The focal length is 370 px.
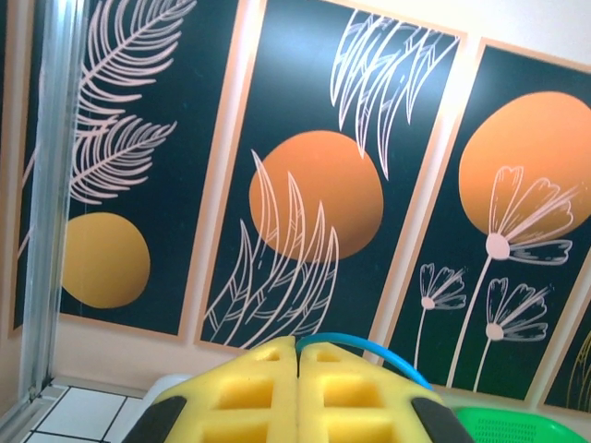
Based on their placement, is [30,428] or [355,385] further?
[30,428]

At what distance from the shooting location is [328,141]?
1.967ft

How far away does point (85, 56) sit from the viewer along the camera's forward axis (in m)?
0.557

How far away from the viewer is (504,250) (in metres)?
0.654

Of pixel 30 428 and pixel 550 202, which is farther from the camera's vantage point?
pixel 550 202

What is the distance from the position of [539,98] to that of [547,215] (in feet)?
0.664

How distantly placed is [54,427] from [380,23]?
2.640ft

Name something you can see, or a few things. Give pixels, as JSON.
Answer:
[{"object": "blue strand", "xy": [369, 349]}]

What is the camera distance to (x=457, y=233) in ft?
2.110

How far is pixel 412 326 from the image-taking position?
26.89 inches

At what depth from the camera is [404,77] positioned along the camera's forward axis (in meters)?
0.580

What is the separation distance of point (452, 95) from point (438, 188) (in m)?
0.153

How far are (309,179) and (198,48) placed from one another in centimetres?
26.8

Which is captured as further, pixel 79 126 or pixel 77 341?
pixel 77 341

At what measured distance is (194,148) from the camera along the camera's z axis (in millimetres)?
595

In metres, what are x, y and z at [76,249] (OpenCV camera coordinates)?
(-0.377, 0.045, 0.629)

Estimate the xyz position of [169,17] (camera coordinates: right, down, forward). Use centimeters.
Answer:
(-18.8, -31.3, 54.9)

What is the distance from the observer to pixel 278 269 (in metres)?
0.648
